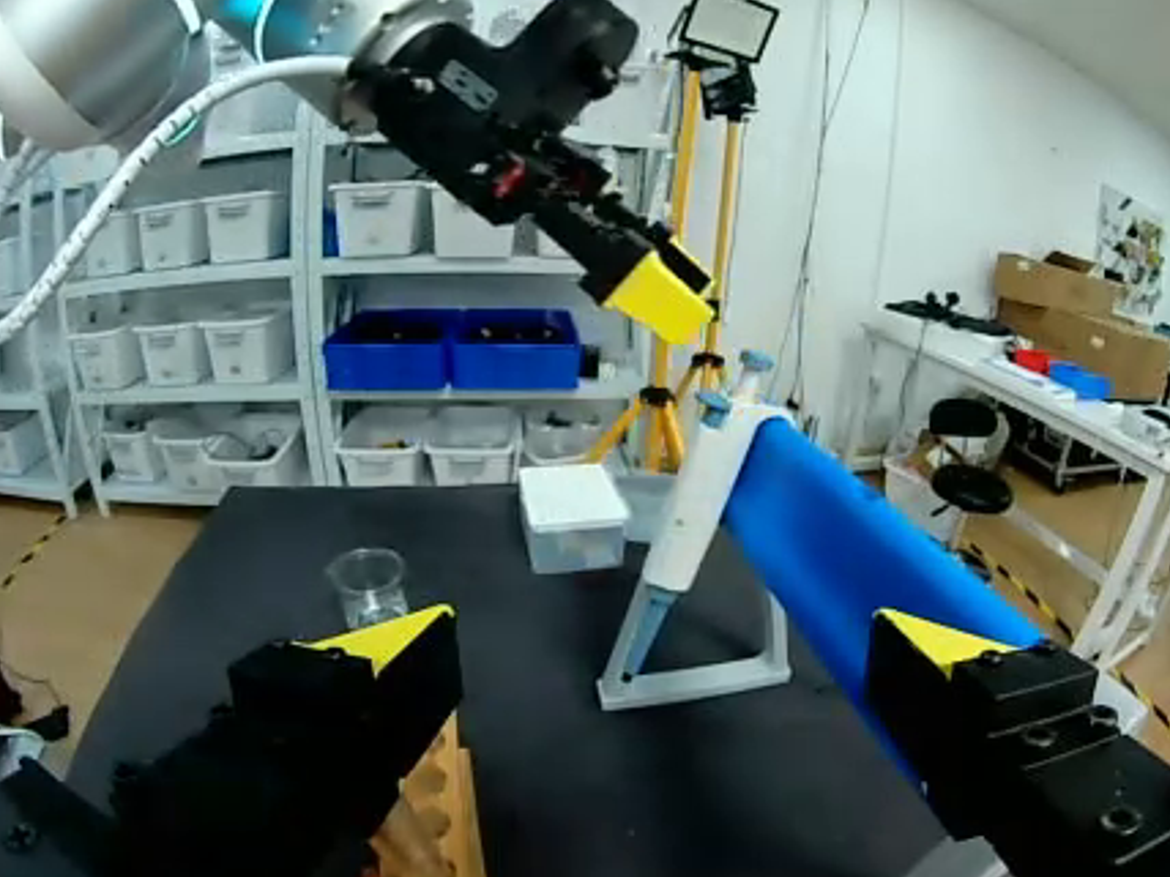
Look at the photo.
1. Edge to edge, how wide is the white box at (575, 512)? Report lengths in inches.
4.2 in
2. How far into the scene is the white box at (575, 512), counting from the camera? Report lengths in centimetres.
59.0 cm
